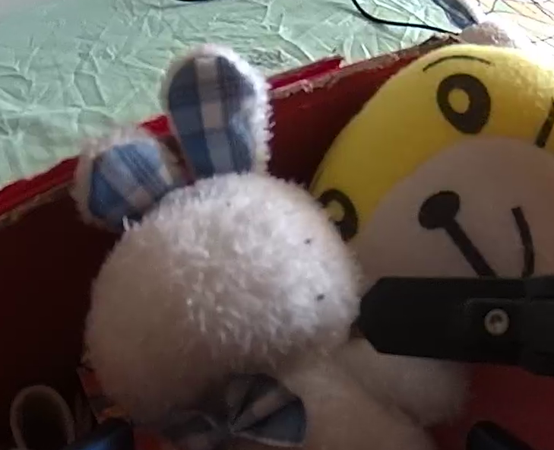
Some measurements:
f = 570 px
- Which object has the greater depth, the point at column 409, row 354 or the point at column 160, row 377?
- The point at column 160, row 377
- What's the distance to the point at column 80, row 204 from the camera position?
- 15.5 centimeters
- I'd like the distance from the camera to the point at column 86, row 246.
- 17.3 centimeters
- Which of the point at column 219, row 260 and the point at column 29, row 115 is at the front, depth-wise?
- The point at column 219, row 260
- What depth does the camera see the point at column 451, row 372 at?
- 13.9 centimeters
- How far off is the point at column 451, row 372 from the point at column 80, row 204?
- 11.2 centimeters
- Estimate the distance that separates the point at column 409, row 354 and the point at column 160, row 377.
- 6.0 centimeters
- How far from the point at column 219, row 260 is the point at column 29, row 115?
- 31.8 centimeters
